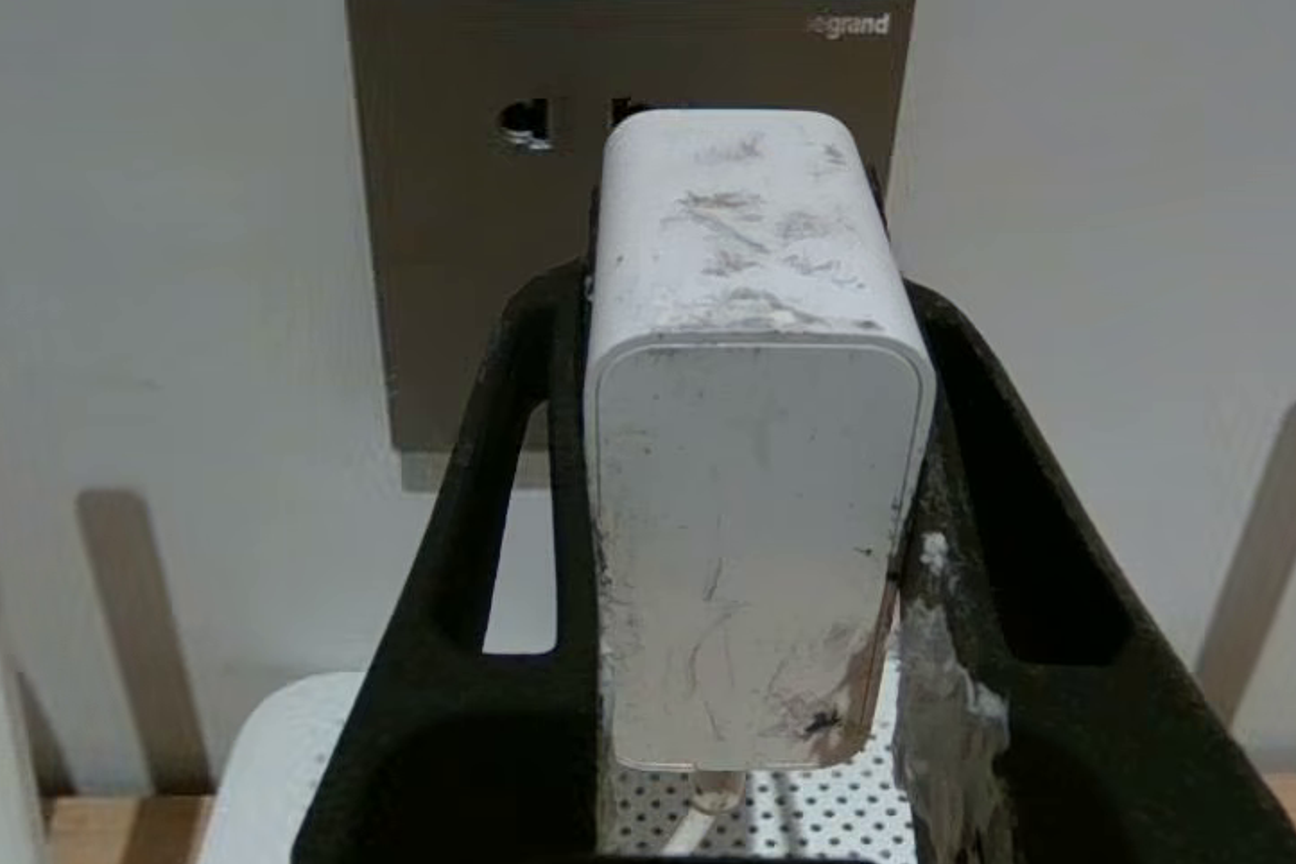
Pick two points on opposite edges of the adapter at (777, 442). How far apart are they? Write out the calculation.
Real span ≈ 2.9 cm
Opposite edges: (585, 442), (929, 442)
Span in pixels = 929 - 585 = 344 px
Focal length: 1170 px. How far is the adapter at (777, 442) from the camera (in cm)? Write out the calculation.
Distance from the camera = focal length * real span / span in pixels = 1170 * 2.9 / 344 = 9.9 cm
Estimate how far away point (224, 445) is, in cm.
22.9
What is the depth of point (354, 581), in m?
0.250
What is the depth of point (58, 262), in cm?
20.9
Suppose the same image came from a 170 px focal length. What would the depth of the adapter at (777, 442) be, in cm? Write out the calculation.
Distance from the camera = focal length * real span / span in pixels = 170 * 2.9 / 344 = 1.4 cm
